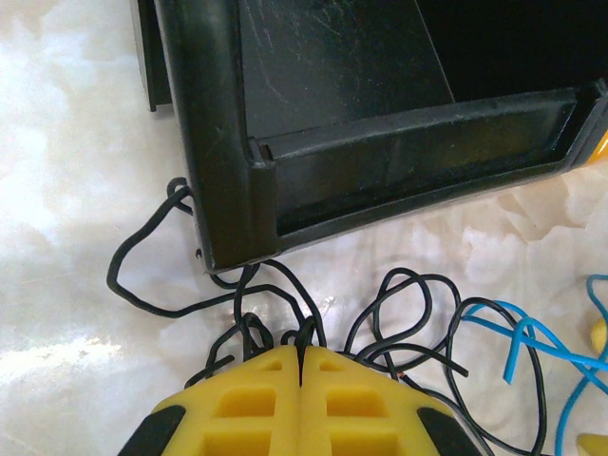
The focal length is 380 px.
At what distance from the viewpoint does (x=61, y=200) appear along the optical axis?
0.097 metres

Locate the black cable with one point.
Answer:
[113,271]

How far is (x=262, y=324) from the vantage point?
10.5 cm

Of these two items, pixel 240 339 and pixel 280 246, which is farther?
pixel 240 339

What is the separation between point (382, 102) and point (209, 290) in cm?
8.8

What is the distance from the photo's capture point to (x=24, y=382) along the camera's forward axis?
8.6 centimetres

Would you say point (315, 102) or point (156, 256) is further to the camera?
point (315, 102)

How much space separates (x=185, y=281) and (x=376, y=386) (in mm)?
57

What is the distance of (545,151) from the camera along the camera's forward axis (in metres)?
0.106

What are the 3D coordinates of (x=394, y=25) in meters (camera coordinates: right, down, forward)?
(0.037, -0.079, 0.141)

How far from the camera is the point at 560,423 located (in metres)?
0.130

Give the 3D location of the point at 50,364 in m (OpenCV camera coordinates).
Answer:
(-0.059, 0.032, 0.089)

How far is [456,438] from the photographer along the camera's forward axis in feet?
0.182

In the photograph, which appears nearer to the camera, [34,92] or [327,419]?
[327,419]

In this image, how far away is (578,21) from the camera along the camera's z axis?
0.100 meters

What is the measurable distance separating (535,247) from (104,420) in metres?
0.155

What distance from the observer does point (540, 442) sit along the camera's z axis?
0.125 metres

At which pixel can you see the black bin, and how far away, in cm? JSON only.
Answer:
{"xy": [228, 170], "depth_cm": 6.2}

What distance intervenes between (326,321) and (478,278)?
60mm
